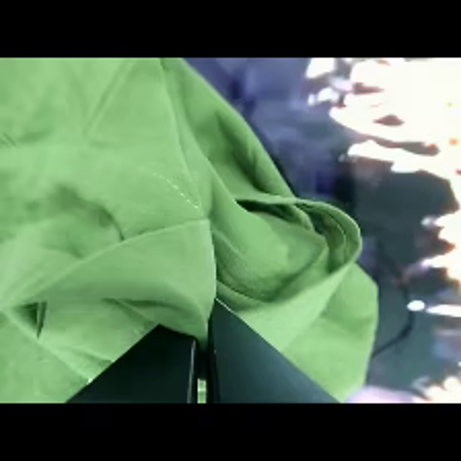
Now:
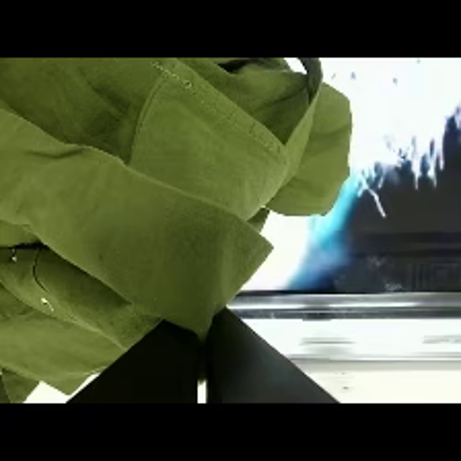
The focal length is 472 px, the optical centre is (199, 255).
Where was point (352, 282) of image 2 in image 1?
out of view
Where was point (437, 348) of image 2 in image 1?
out of view
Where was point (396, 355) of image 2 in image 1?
out of view
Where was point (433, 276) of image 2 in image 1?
out of view
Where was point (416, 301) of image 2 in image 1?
out of view
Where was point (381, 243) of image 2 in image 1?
out of view
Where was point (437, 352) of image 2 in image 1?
out of view
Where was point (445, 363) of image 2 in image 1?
out of view
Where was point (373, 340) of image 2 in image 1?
out of view
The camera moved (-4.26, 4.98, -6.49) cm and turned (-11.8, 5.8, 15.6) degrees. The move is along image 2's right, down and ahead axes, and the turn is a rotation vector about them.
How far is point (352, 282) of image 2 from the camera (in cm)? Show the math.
Same point in image 1: out of view, so can't triangulate
Depth: about 38.5 cm
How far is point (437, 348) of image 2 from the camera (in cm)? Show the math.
Same point in image 1: out of view, so can't triangulate
Depth: about 39.4 cm
